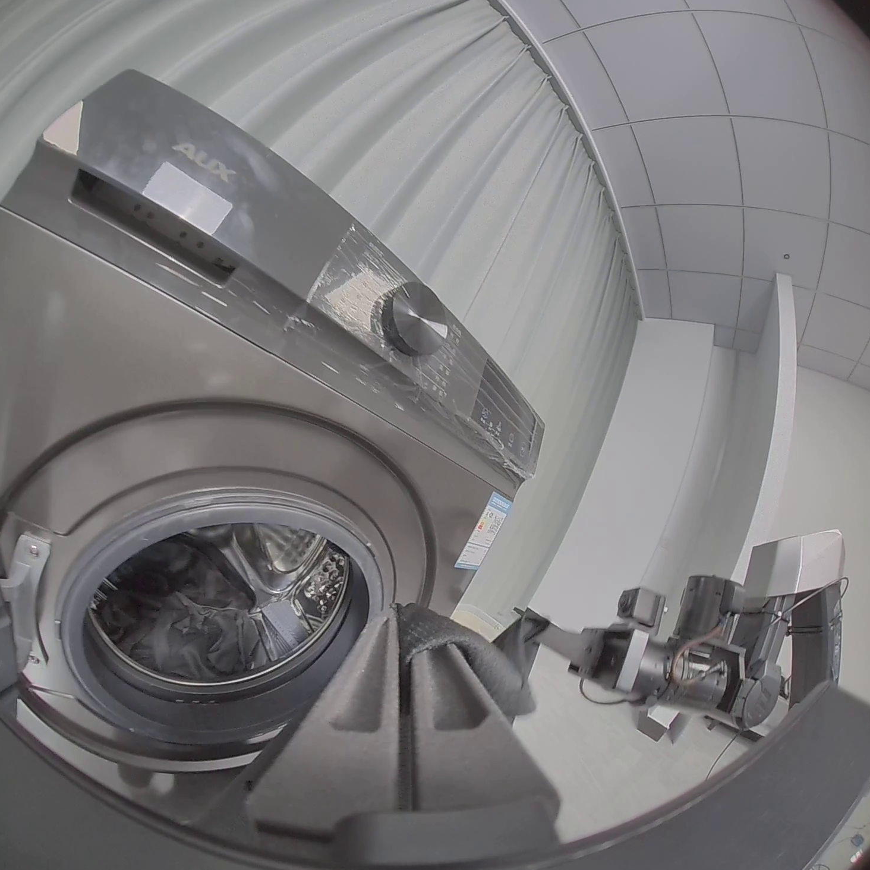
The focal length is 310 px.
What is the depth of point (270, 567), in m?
0.569
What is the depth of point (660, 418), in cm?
203.8
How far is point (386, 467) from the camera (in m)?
0.280
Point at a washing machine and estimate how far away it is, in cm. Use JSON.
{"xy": [233, 437], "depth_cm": 19.8}
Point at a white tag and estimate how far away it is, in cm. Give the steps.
Location: (498, 506)
Endpoints: (465, 569), (503, 497)
Span in pixels = √((503 − 465)² + (569 − 497)²) = 81 px
True span ≈ 11.1 cm
Distance from the camera = focal length × true span / span in pixels = 310 × 11.1 / 81 = 42.5 cm
